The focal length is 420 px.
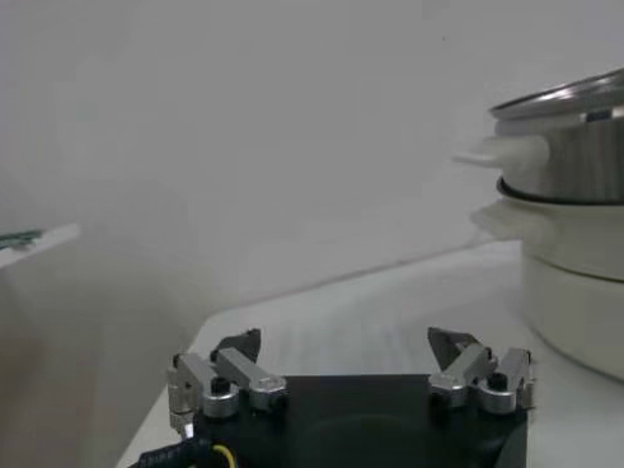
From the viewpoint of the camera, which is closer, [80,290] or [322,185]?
[322,185]

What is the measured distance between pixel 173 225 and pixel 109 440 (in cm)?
44.8

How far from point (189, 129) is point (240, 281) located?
10.03 inches

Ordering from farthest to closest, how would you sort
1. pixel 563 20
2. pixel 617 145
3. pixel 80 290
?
pixel 80 290 > pixel 563 20 > pixel 617 145

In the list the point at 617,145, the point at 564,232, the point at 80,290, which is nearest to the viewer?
the point at 617,145

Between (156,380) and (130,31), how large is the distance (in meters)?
0.574

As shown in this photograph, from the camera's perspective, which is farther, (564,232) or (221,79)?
(221,79)

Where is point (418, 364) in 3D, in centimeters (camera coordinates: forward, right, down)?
(41.4, 10.7, 13.1)

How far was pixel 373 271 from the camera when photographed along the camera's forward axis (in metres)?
0.690

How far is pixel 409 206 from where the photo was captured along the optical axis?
2.168ft

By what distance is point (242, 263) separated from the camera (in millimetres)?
693

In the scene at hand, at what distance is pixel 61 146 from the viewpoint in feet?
2.119

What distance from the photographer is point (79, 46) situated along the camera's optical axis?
0.607m

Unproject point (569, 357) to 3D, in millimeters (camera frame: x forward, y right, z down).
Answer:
(353, 225, 108)

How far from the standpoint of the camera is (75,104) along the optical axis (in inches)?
24.78

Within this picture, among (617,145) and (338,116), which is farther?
(338,116)

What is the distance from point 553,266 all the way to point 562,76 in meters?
0.415

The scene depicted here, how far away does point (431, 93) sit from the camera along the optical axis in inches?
24.21

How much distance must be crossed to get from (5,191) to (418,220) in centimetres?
65.6

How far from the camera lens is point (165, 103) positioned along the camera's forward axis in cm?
62.6

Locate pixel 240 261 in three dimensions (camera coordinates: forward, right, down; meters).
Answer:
(0.691, -0.117, 0.045)

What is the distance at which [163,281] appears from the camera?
70.3 centimetres

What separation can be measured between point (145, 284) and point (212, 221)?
161mm
